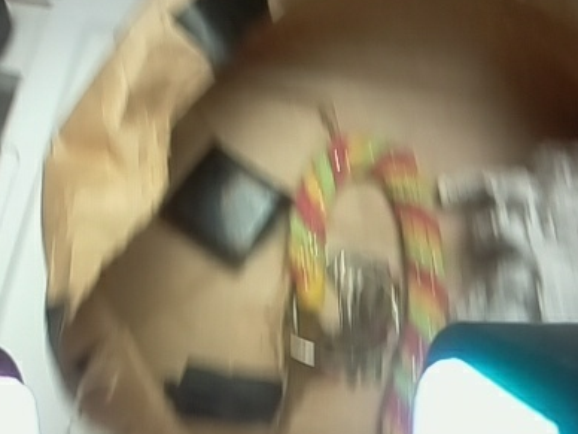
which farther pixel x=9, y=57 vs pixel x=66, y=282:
pixel x=9, y=57
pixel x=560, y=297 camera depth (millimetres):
200
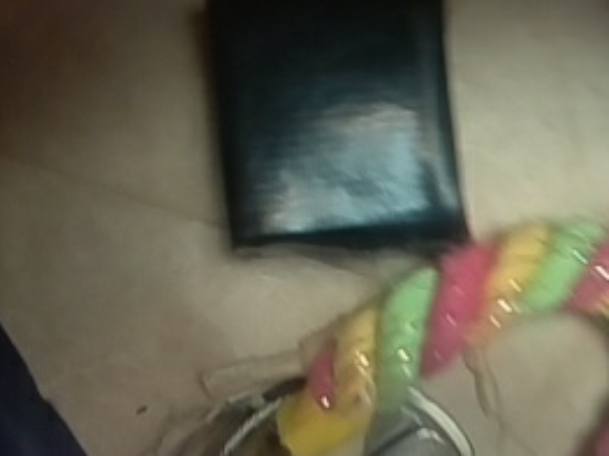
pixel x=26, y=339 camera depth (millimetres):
154
